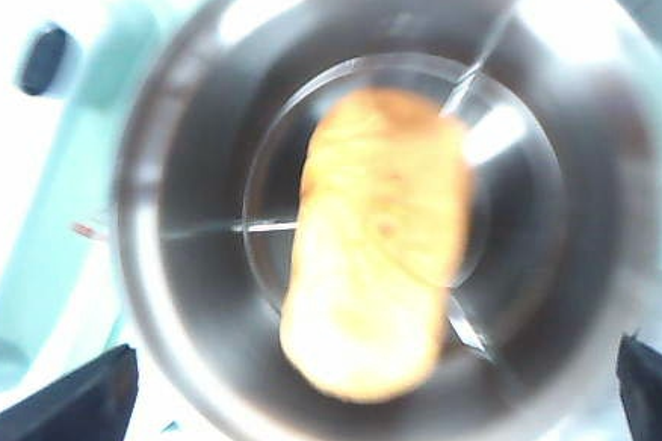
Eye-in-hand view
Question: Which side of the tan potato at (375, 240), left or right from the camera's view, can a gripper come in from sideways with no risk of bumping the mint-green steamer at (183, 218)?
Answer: right

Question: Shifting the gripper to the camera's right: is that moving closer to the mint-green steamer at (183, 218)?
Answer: no

